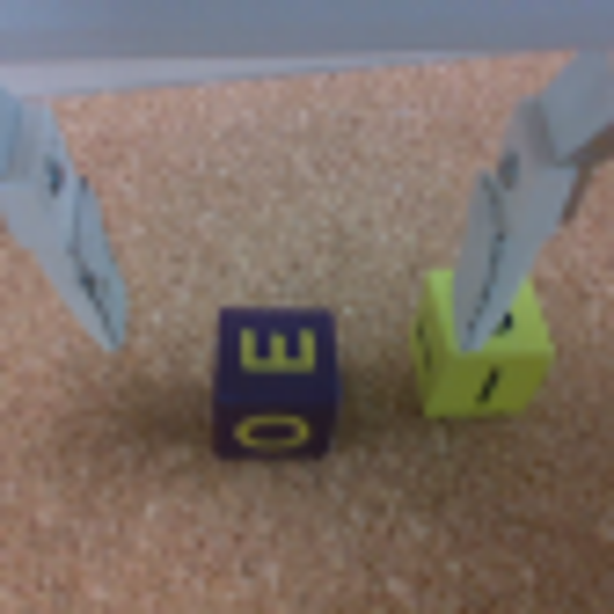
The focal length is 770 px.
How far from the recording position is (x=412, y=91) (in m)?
0.371

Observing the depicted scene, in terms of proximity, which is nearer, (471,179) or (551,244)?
(551,244)

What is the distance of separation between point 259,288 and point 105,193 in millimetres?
78

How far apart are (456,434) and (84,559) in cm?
11.9

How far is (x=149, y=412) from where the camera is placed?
0.245 meters

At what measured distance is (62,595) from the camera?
0.680 ft

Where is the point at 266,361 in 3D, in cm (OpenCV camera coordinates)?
(-1.4, 1.6, 22.1)

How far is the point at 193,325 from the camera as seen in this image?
270 millimetres

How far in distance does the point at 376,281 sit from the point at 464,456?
0.254 ft

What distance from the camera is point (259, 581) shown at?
8.43 inches

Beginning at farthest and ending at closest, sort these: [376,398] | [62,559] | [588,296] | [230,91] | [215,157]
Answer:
[230,91] → [215,157] → [588,296] → [376,398] → [62,559]

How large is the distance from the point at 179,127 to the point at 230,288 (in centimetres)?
9.6

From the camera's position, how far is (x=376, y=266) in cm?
29.6

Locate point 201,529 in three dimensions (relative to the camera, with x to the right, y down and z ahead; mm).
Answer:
(-33, 64, 222)

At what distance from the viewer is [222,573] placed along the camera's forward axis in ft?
0.704

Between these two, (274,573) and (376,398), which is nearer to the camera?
(274,573)

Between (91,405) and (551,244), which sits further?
(551,244)

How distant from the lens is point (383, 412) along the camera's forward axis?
253mm

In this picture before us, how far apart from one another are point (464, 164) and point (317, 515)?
0.179 metres

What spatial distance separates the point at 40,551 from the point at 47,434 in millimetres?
37

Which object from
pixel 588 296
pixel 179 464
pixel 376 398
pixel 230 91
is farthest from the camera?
pixel 230 91

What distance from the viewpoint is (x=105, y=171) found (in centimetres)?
31.6

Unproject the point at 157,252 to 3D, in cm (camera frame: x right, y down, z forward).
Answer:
(-5.9, -2.1, 29.0)
